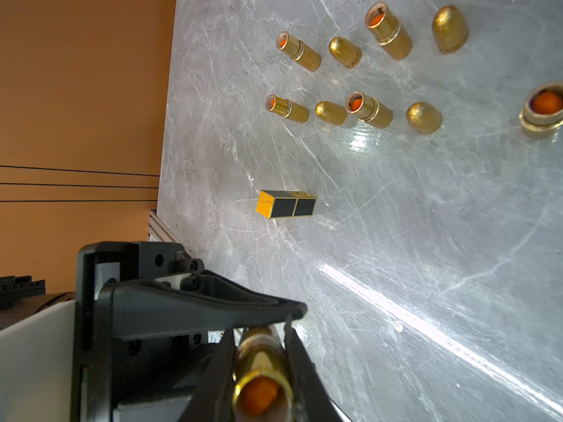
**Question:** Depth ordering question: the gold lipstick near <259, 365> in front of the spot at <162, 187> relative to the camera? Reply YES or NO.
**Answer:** YES

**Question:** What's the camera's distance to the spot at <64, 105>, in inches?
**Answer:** 19.2 inches

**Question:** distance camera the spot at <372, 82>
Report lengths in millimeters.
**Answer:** 245 millimeters

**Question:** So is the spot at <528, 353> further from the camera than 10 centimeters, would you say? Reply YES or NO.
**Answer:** YES

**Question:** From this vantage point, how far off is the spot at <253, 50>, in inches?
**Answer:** 14.3 inches

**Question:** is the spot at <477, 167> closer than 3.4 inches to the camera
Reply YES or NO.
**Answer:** NO

